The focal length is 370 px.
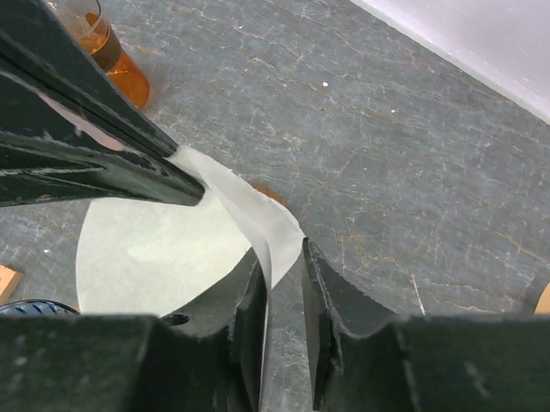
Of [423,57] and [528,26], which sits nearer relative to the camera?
[528,26]

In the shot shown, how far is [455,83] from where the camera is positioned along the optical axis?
0.50 metres

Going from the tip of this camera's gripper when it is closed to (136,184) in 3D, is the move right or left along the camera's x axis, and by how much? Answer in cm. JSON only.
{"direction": "left", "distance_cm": 4.6}

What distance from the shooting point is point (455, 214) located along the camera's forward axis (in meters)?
0.43

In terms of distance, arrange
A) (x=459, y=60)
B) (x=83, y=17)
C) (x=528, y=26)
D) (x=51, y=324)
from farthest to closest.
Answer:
(x=459, y=60)
(x=528, y=26)
(x=83, y=17)
(x=51, y=324)

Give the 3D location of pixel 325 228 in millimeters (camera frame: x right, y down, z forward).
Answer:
(59, 26, 429)

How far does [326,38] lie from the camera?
21.05 inches

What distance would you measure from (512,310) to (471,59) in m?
0.34

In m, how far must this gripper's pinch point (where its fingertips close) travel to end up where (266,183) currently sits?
0.31

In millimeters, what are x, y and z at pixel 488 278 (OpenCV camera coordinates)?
(239, 81, 404)

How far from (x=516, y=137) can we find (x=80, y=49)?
0.53 metres

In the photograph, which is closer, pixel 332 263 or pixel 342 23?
pixel 332 263

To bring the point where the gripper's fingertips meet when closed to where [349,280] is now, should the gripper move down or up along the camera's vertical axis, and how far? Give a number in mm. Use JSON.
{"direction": "down", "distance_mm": 65}

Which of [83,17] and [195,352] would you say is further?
[83,17]

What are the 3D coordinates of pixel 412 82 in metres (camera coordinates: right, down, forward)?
(0.190, -0.170, 0.504)

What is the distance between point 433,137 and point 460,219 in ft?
0.37

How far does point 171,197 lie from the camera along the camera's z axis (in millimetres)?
124

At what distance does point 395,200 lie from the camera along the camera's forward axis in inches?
17.34

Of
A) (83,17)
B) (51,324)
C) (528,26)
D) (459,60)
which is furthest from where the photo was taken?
(459,60)

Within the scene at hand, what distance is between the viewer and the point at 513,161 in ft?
1.50

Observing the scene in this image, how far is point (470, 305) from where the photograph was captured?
394 mm

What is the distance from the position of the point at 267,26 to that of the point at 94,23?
0.781ft

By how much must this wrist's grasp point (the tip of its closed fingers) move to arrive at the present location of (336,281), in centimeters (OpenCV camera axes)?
(1.3, 0.3, -4.9)

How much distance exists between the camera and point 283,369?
375mm

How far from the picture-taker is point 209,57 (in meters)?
0.52

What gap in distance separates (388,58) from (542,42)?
0.19 m

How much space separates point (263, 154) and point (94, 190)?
1.153 feet
